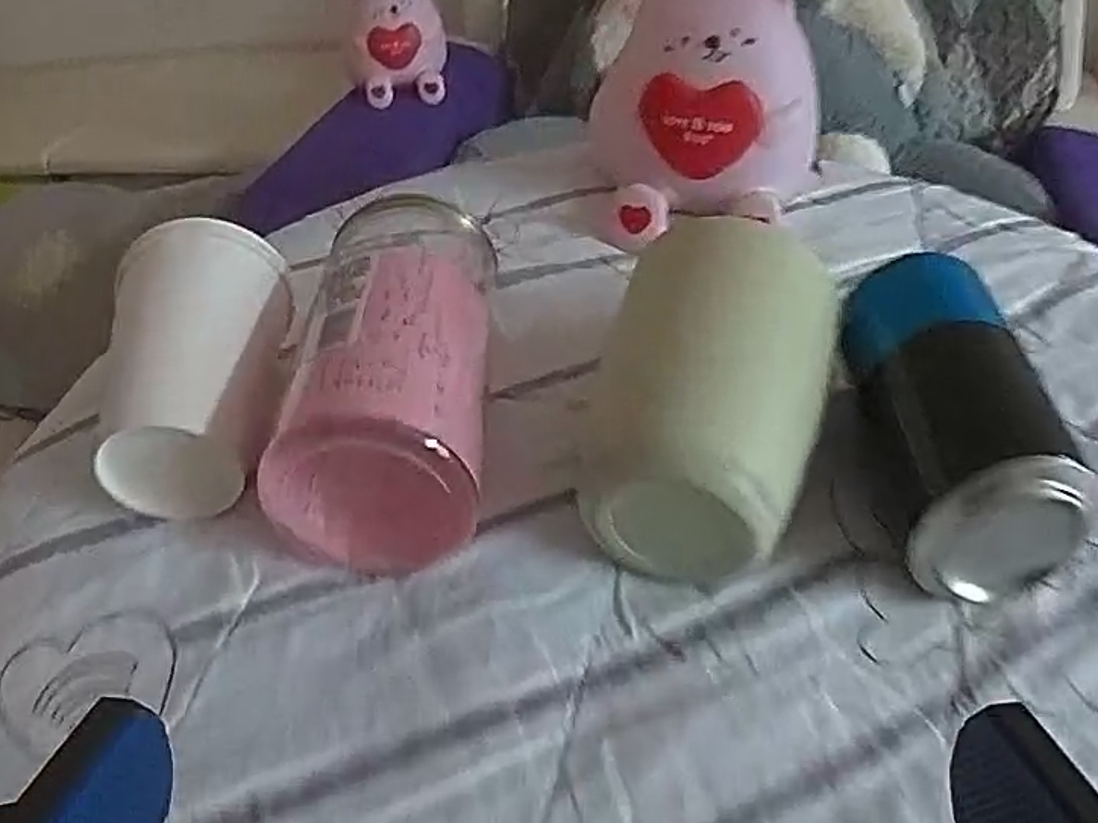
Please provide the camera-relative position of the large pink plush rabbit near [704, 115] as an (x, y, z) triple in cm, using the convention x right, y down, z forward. (7.0, -15.5, 41.5)
